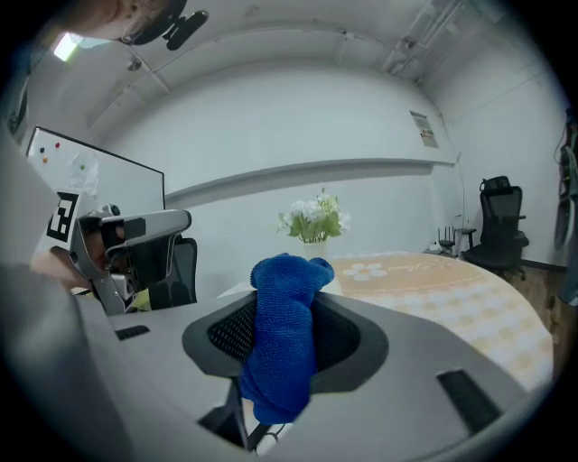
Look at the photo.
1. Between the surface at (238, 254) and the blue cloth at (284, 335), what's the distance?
approximately 129.9 cm
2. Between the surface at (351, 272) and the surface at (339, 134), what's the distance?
approximately 123.1 cm
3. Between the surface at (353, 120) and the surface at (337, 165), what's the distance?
approximately 52.6 cm
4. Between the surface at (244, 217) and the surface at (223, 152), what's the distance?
approximately 64.7 cm
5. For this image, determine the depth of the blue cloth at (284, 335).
approximately 7.3 cm
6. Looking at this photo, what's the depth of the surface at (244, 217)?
approximately 126.6 cm
